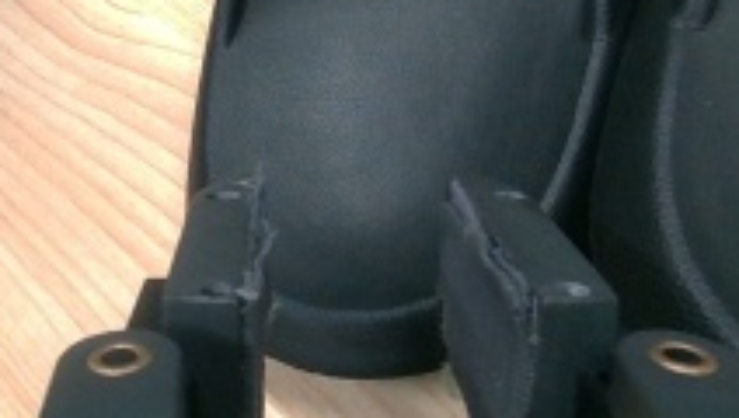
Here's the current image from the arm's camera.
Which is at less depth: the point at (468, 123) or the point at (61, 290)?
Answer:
point at (468, 123)
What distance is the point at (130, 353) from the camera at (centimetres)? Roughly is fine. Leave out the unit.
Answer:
7
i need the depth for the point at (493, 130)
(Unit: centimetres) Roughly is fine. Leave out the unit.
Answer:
15
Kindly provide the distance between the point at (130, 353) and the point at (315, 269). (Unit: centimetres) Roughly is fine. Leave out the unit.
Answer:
7
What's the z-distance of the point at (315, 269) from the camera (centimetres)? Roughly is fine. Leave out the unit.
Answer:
14
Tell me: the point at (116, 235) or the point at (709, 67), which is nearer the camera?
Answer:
point at (709, 67)
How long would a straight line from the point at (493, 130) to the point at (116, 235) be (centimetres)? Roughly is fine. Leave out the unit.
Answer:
10
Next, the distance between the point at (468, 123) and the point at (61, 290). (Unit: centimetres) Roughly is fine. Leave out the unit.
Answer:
10
